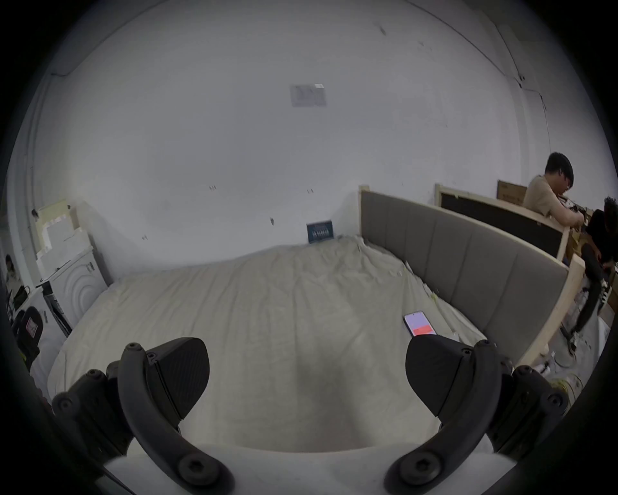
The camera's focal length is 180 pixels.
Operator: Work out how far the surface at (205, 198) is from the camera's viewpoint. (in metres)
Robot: Roughly 1.003 m
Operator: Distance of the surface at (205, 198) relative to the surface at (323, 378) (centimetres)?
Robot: Roughly 112.4 cm
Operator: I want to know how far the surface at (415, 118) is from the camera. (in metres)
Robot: Roughly 1.063 m
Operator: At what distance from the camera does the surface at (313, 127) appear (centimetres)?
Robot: Roughly 98.7 cm
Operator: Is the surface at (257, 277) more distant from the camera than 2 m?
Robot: Nope
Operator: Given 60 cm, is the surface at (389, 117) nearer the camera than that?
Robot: Nope
